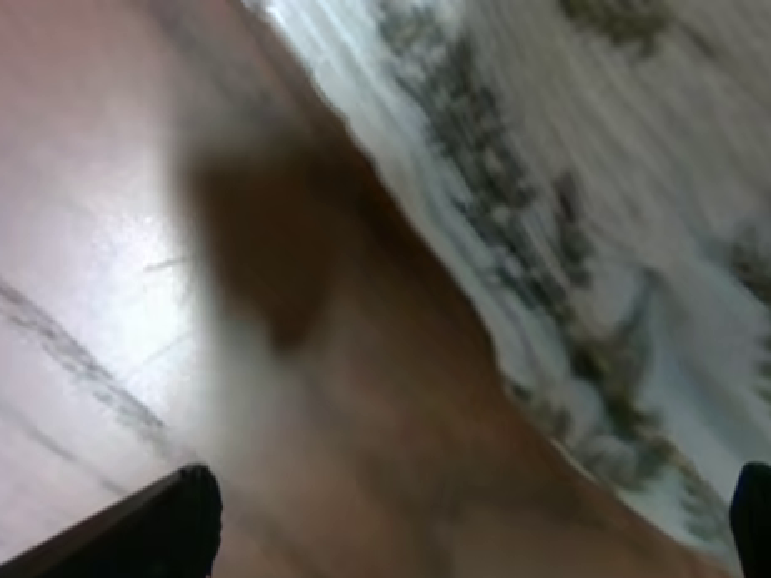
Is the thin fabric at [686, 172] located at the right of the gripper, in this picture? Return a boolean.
true
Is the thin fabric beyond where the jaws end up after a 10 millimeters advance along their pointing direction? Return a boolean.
true
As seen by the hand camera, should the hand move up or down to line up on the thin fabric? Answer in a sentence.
In the gripper's camera frame, the direction toward the thin fabric is up.
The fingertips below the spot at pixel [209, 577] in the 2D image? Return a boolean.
False.
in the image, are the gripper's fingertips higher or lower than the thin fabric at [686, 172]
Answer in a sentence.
In the image, the gripper's fingertips appear lower than the thin fabric at [686, 172].
